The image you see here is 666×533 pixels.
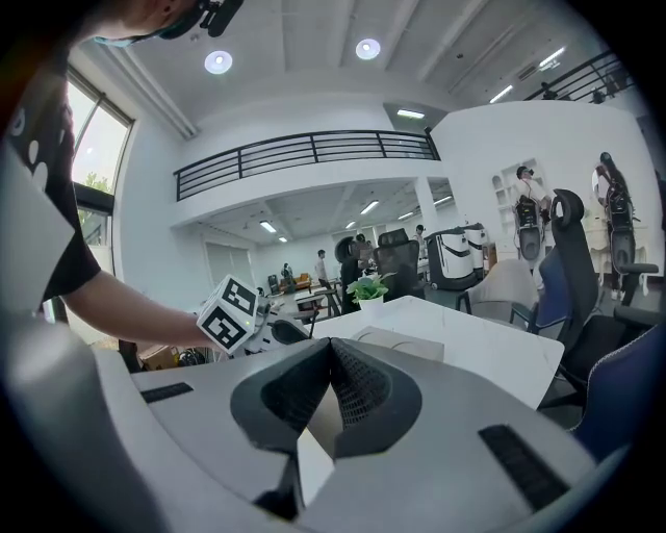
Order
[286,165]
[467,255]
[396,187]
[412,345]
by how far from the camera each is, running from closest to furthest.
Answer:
1. [412,345]
2. [467,255]
3. [286,165]
4. [396,187]

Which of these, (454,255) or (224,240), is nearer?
(454,255)

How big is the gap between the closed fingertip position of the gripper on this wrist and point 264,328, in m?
0.174

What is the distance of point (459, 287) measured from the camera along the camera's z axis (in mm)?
2218

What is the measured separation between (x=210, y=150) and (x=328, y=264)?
5.726 metres

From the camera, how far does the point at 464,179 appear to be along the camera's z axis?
8.354 feet

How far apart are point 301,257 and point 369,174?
4633mm

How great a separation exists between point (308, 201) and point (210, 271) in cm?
320.1

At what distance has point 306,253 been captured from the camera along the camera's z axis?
261.81 inches

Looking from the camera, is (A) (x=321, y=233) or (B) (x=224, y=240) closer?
(B) (x=224, y=240)

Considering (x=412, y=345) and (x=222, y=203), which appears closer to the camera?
(x=412, y=345)

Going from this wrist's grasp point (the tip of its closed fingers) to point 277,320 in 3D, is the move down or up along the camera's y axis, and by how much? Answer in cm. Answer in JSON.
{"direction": "down", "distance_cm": 5.1}

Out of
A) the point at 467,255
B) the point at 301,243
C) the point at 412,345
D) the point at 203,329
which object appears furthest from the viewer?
the point at 301,243

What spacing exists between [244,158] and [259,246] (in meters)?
4.208

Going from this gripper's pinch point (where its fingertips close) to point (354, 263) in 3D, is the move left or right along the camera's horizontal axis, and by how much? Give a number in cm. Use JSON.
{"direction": "right", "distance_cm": 14.6}

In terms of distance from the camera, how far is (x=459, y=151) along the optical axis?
2396mm

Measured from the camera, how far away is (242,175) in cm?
258.1

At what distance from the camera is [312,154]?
2769 millimetres

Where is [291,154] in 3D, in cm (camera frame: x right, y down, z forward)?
(-84.3, -215.7, 270.3)

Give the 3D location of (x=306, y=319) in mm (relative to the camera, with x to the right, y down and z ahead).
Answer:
(-186, 373, 1004)

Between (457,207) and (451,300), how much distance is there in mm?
2292

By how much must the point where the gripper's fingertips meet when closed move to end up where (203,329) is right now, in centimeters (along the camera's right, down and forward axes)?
(-17.4, 3.9, 6.4)

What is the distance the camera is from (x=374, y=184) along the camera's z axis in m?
3.549

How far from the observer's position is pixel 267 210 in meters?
3.406

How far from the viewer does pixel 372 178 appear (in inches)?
109.12

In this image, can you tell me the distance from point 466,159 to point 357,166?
2333mm

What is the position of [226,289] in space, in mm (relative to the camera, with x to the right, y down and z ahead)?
(-150, 37, 192)
